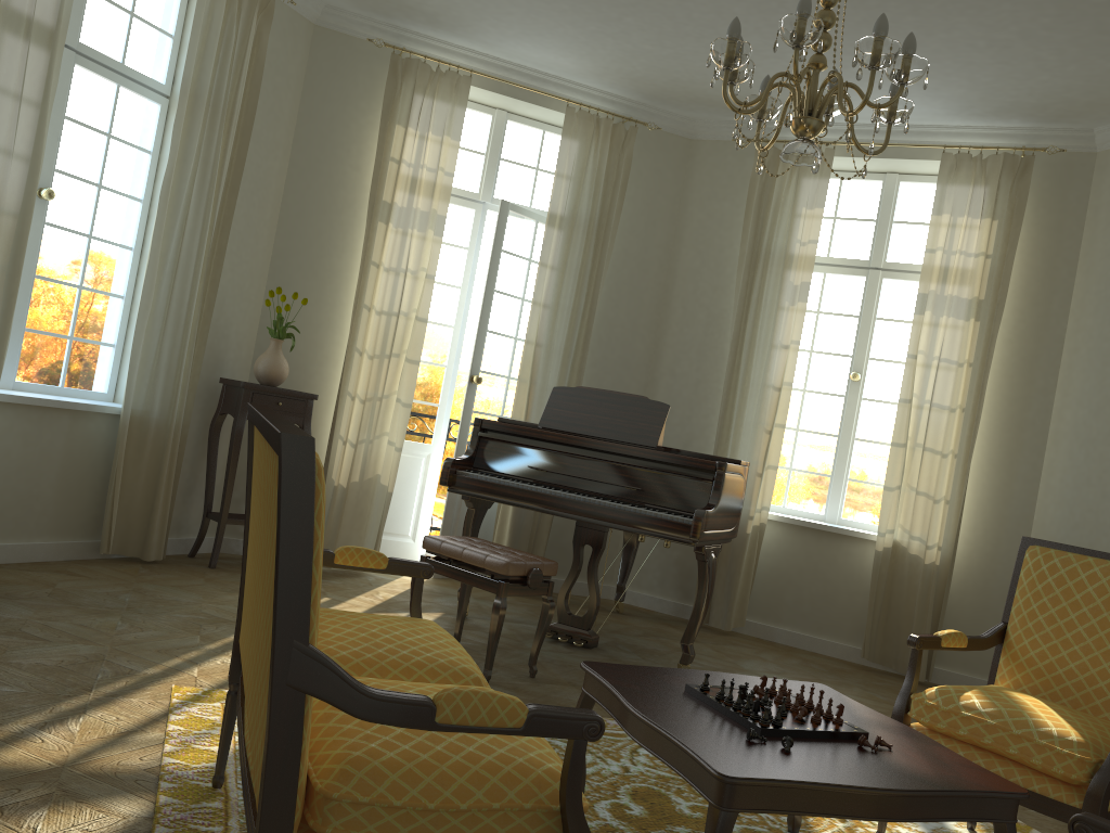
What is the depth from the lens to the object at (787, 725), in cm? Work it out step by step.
Opposite edges: (683, 691), (864, 733)
True size across the view ≈ 51.6 cm
Size in pixels = √((864 − 683)² + (733 − 691)²) = 186 px
Focal length ≈ 960 px
Depth = focal length × true size / size in pixels = 960 × 51.6 / 186 = 266.3 cm
